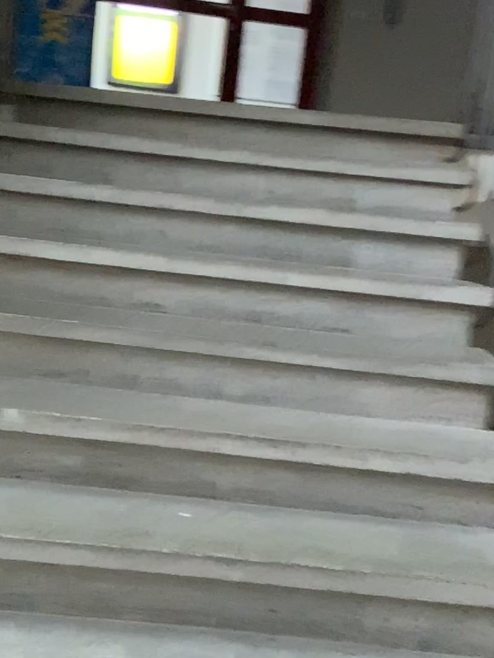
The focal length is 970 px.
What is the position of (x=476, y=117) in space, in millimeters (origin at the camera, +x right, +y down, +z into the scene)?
(812, -747, 3519)

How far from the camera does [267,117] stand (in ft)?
10.8

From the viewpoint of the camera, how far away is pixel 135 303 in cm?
251

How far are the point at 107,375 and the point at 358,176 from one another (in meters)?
1.29

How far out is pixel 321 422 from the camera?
6.91ft

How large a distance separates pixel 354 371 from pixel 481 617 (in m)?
0.72

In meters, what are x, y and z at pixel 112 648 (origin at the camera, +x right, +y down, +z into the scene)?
(-0.23, 0.56, 1.64)

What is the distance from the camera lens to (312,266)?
271 centimetres

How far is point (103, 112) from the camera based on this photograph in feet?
11.0

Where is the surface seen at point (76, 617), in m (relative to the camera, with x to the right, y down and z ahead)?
(-0.31, 0.53, 1.74)

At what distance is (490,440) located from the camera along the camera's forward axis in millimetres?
2126

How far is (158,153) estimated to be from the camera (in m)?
3.19

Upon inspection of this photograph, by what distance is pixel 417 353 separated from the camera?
7.84 feet

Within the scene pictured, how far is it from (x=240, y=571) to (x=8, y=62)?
147 inches

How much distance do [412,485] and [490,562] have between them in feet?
0.97

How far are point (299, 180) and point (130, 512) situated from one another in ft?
5.08

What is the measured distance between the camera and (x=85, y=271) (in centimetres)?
263
